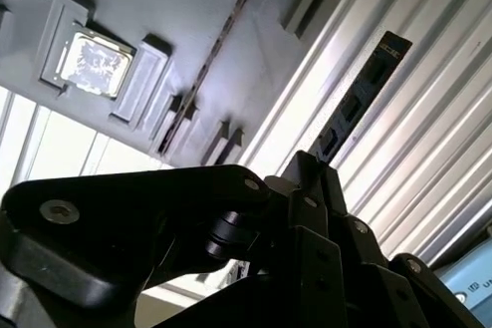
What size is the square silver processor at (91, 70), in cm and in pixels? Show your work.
Physical size: about 3.5 cm
Opposite edges: (82, 90), (106, 38)
Size in pixels = sqrt((106 - 82)^2 + (90 - 38)^2) = 57 px
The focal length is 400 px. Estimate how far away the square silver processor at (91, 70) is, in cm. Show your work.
Depth = focal length * physical size / size in pixels = 400 * 3.5 / 57 = 24.6 cm
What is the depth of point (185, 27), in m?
0.235
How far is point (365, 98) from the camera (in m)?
0.137
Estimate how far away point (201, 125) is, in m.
0.268
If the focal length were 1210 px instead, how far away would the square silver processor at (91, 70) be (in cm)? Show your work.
Depth = focal length * physical size / size in pixels = 1210 * 3.5 / 57 = 74.3 cm
